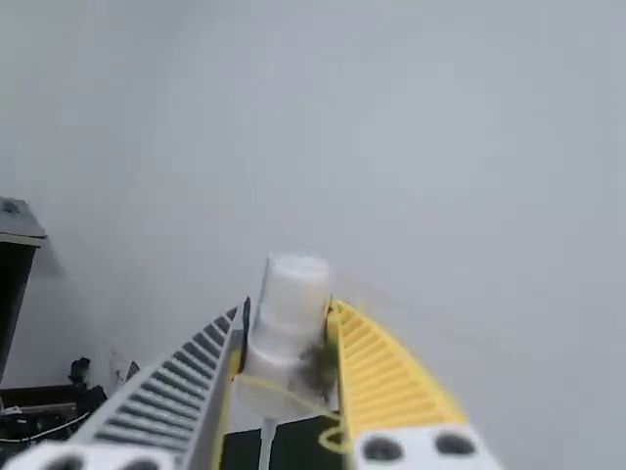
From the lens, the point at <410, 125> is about 0.496m away.
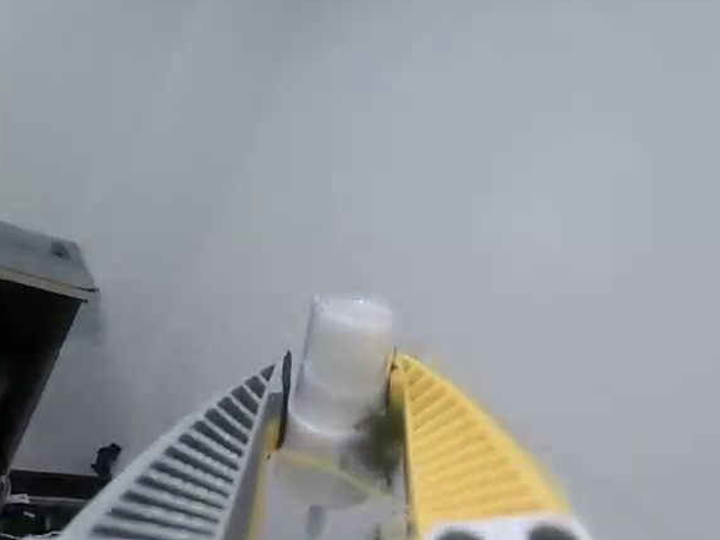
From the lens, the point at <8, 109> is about 0.825m away.
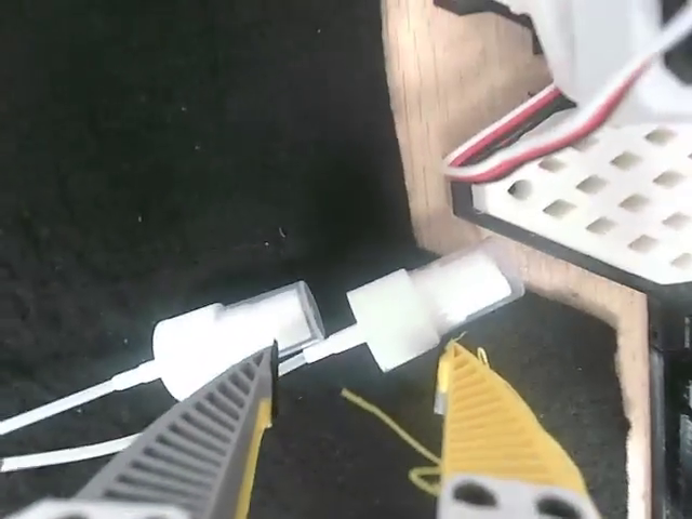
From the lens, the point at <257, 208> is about 0.147m away.
